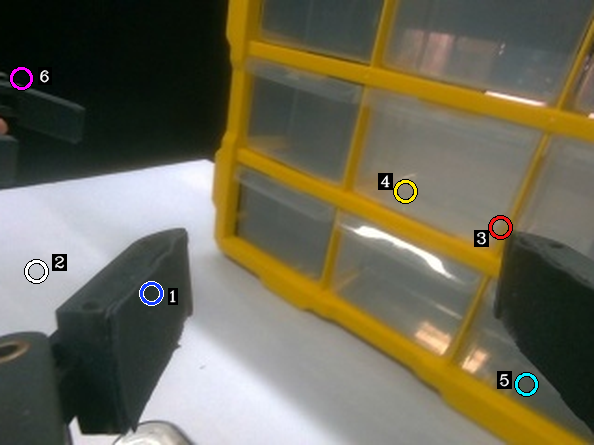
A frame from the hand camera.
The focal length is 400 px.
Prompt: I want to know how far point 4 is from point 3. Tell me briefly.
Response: Between point 4 and point 3, the distance is 6.9 centimeters.

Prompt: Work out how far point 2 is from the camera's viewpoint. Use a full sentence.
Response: The distance from the camera to point 2 comes out to 35.6 centimeters.

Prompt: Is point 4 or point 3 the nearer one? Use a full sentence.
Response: Looking at point 4 and point 3, what sits nearer the lens is point 3.

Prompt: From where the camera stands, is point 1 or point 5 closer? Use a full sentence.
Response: Looking at point 1 and point 5, the camera sits closer to point 1.

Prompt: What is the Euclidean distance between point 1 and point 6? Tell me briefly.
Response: The estimated distance from point 6 to point 1 is 51.6 centimeters.

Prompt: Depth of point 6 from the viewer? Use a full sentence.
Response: From the viewpoint of this photo, point 6 is 46.4 centimeters away.

